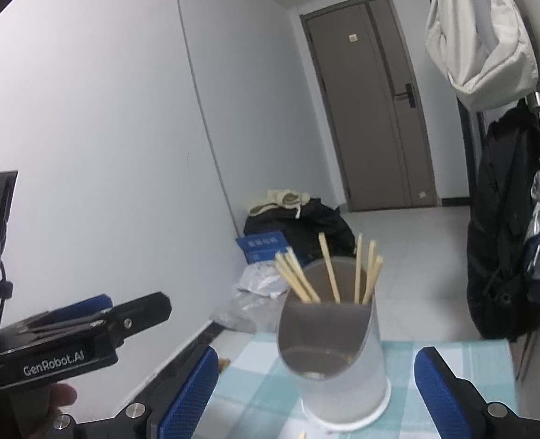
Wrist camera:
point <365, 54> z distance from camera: 2.1 metres
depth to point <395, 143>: 2.3 metres
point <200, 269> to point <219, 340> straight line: 0.3 metres
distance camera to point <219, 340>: 1.3 metres
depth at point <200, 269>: 1.3 metres
